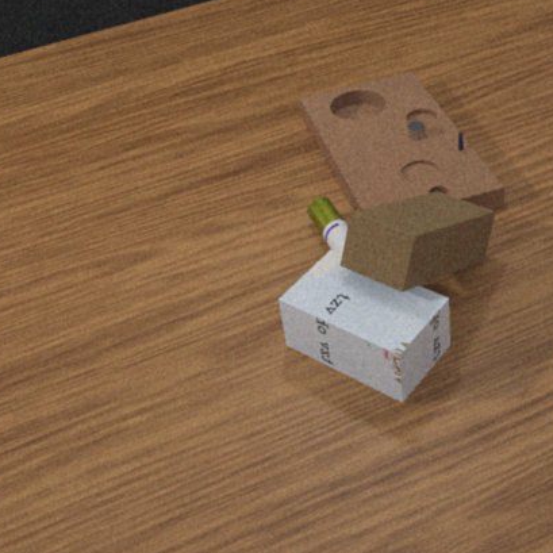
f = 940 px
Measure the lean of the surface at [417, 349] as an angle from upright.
approx. 0°
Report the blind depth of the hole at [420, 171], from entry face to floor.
approx. 0.3 centimeters
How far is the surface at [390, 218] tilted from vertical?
approx. 64°
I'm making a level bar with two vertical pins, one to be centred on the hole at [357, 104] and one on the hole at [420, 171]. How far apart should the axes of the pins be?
approx. 12.1 centimeters
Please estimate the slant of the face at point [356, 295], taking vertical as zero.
approx. 90°
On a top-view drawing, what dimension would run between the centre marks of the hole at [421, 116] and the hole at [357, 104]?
approx. 6.3 centimeters
